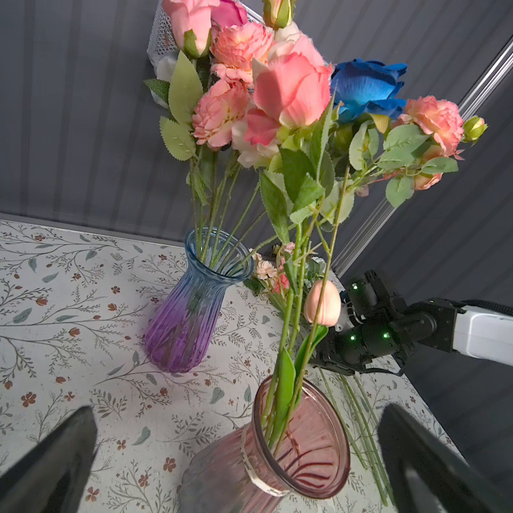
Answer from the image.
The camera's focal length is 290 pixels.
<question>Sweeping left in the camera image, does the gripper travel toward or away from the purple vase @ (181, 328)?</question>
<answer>Toward</answer>
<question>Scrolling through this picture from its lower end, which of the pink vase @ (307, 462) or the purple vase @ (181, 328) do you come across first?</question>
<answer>The pink vase</answer>
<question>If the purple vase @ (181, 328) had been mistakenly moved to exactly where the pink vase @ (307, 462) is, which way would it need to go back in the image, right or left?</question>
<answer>Left</answer>
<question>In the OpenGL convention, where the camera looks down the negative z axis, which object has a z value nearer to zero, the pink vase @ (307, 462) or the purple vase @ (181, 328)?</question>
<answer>The pink vase</answer>
